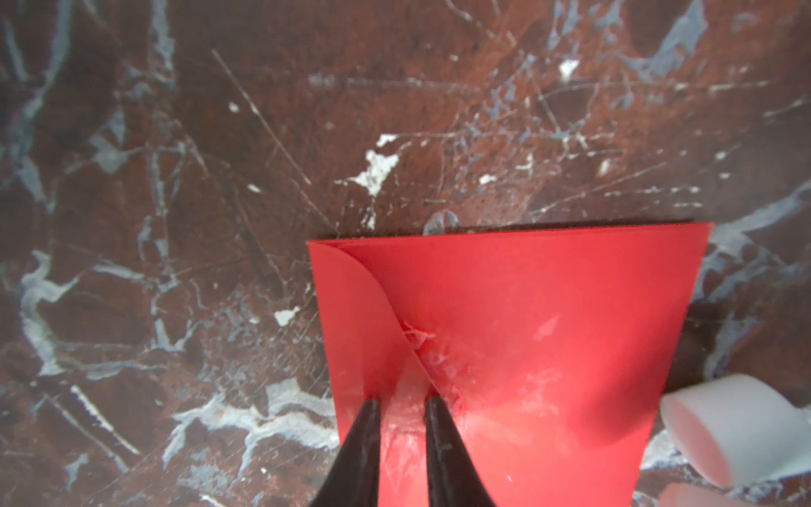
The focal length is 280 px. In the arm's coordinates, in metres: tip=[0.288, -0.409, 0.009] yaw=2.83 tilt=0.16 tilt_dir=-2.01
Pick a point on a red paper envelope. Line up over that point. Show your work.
Red paper envelope: pixel (533, 323)
Where the gripper would land: (404, 413)
Offset right in the image ≈ 0.039 m
Offset up in the image ≈ 0.032 m
Image right, in the arm's axes = (cos(yaw), sin(yaw)) = (cos(2.83), sin(2.83)) = (-0.952, 0.307)
Image up, in the arm's axes = (-sin(yaw), cos(yaw)) = (-0.307, -0.952)
Move = offset right * image right + offset up * image up = 0.039 * (-0.952, 0.307) + 0.032 * (-0.307, -0.952) = (-0.047, -0.018) m
New position = tip + move = (0.288, -0.409) + (-0.047, -0.018) = (0.241, -0.427) m
Length of the move = sqrt((-0.047)^2 + (-0.018)^2) = 0.050 m
Lined up already (within 0.02 m)? 0.050 >= 0.02, so no
